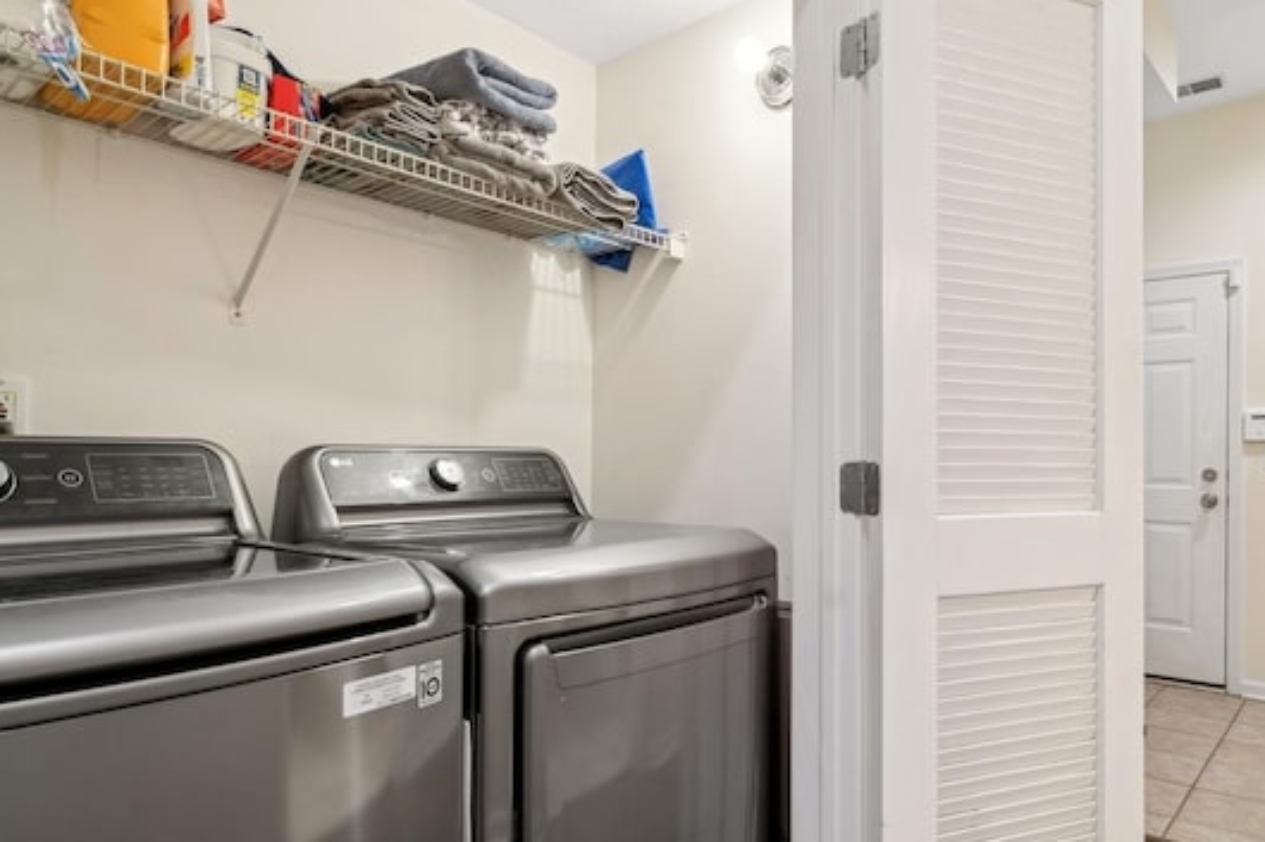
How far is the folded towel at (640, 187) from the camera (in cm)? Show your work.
Edge pixels: (637, 149), (618, 271)
Real span ≈ 32.7 cm
Span in the image = √((637 - 618)² + (271 - 149)²) = 123 px
Focal length ≈ 770 px
Distance = focal length × real span / span in the image = 770 × 32.7 / 123 = 204.7 cm
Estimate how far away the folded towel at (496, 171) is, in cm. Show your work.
Edge pixels: (438, 141), (555, 190)
Real span ≈ 26.0 cm
Span in the image = √((555 - 438)² + (190 - 141)²) = 127 px
Distance = focal length × real span / span in the image = 770 × 26.0 / 127 = 157.6 cm
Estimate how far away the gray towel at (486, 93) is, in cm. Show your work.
Edge pixels: (390, 74), (553, 132)
Real span ≈ 35.8 cm
Span in the image = √((553 - 390)² + (132 - 74)²) = 173 px
Distance = focal length × real span / span in the image = 770 × 35.8 / 173 = 159.3 cm
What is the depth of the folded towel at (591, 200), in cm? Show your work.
Edge pixels: (553, 169), (638, 217)
Real span ≈ 23.0 cm
Span in the image = √((638 - 553)² + (217 - 169)²) = 98 px
Distance = focal length × real span / span in the image = 770 × 23.0 / 98 = 180.7 cm
